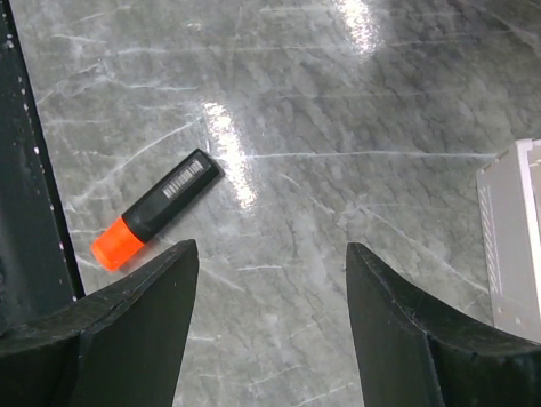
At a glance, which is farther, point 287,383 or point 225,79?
point 225,79

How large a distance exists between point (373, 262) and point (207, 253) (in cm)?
20.8

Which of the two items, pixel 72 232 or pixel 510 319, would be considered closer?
pixel 510 319

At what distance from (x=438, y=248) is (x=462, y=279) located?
23 millimetres

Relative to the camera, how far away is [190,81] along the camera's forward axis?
0.33 m

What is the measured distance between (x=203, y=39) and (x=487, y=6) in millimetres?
196

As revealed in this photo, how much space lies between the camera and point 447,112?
281 mm

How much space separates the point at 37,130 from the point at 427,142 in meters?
0.30

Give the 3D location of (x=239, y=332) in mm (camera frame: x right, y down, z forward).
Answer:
(-21, 86, 304)

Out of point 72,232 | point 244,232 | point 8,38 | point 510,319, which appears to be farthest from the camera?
point 8,38

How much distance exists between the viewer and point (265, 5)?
320 mm

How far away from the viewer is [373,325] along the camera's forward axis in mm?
99

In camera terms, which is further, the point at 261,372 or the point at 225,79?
the point at 225,79

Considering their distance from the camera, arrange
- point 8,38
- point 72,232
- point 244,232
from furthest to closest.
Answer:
point 8,38, point 72,232, point 244,232

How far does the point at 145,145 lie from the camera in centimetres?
33.5

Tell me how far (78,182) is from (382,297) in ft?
1.01

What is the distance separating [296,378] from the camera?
29.2 centimetres

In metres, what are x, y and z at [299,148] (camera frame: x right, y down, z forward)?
(0.020, -0.038, 0.304)

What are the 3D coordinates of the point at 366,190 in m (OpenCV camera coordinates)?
(0.063, -0.009, 0.290)

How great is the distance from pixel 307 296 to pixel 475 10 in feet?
0.70

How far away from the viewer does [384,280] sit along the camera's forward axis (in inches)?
4.13

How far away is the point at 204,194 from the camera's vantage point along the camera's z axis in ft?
1.05

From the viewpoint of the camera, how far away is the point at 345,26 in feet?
0.99
